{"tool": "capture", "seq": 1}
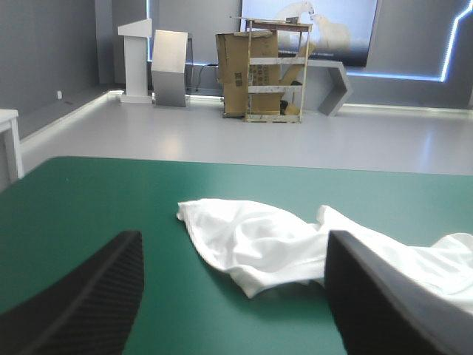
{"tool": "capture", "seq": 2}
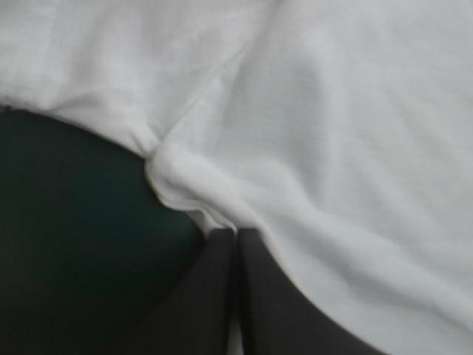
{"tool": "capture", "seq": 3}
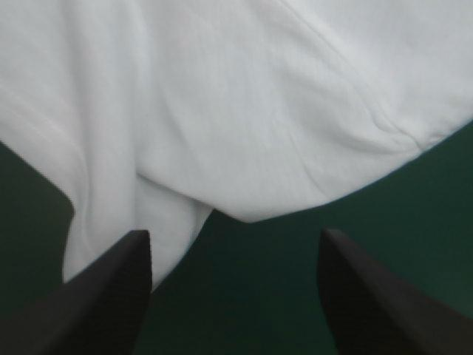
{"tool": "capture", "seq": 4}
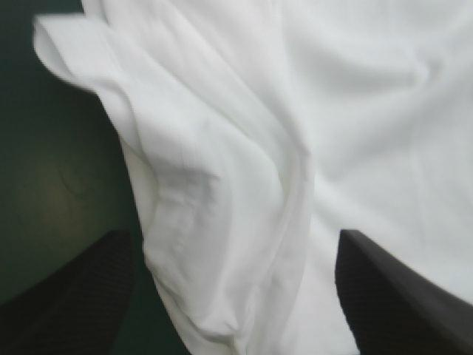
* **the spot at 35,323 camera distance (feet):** 0.2
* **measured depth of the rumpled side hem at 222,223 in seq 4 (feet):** 0.6
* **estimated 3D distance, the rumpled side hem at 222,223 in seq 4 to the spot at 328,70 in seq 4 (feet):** 0.3
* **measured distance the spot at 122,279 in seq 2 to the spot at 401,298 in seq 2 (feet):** 0.3
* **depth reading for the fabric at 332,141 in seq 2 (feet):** 0.4
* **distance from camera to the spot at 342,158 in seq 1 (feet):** 11.1
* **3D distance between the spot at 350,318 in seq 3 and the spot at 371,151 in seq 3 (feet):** 0.3
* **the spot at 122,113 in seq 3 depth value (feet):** 0.5
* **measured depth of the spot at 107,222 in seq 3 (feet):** 0.5
